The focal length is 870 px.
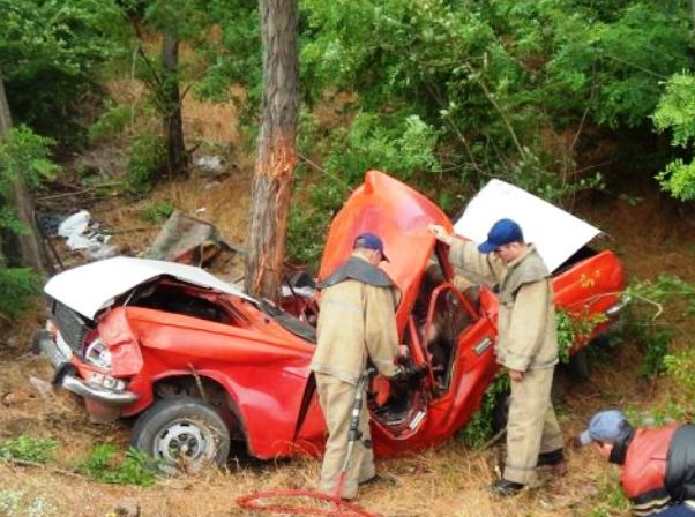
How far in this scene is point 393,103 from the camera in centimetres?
891

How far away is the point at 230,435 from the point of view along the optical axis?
19.8 feet

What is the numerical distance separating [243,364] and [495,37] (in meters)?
4.13

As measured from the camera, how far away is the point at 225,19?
11.5 meters

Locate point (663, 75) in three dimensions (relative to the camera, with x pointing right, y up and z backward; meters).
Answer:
(2.60, 1.50, -7.10)

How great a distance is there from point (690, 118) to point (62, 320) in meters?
4.43

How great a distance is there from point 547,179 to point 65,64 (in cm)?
682

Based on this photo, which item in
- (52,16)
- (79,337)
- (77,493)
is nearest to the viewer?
(77,493)

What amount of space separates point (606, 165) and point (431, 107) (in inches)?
93.0

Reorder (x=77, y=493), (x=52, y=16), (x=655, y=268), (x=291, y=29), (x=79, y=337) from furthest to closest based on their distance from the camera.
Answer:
(x=52, y=16) > (x=655, y=268) > (x=291, y=29) > (x=79, y=337) > (x=77, y=493)

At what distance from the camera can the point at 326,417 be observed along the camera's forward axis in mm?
5613

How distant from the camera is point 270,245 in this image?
24.4 feet

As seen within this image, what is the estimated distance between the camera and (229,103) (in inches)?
526

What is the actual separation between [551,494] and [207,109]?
424 inches

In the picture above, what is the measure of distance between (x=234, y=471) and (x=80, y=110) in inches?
376

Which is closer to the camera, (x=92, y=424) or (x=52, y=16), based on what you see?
(x=92, y=424)

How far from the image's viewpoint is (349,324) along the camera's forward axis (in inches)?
216

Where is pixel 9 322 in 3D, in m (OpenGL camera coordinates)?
(-3.17, -0.62, -8.48)

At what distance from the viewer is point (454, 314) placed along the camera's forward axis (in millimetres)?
6366

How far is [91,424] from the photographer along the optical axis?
667 centimetres

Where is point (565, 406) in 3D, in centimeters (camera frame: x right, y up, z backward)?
(184, -125, -720)

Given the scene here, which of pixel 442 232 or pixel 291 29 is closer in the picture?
pixel 442 232

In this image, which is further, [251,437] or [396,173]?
[396,173]
